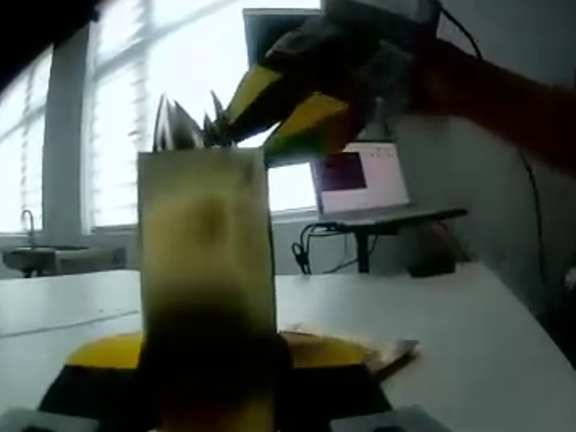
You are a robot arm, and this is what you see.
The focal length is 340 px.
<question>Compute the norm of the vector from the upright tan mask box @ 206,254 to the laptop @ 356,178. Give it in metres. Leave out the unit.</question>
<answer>1.081</answer>
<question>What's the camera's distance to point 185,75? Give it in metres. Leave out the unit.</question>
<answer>1.925</answer>
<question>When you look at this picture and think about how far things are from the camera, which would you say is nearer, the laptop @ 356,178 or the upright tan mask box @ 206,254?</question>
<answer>upright tan mask box</answer>
